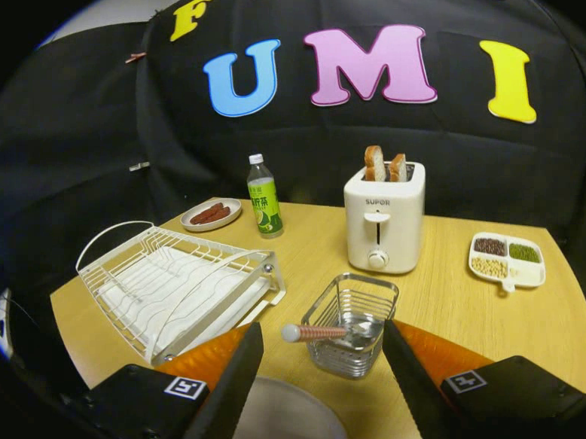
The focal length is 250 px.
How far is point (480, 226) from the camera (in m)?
0.499
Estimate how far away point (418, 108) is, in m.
0.542
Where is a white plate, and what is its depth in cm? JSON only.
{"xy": [231, 202], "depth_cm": 76.1}
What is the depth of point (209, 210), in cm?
71.5
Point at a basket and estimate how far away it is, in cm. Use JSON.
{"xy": [352, 302], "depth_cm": 29.8}
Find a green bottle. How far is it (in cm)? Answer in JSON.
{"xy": [261, 187], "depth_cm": 49.7}
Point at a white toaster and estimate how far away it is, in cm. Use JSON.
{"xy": [382, 202], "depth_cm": 33.9}
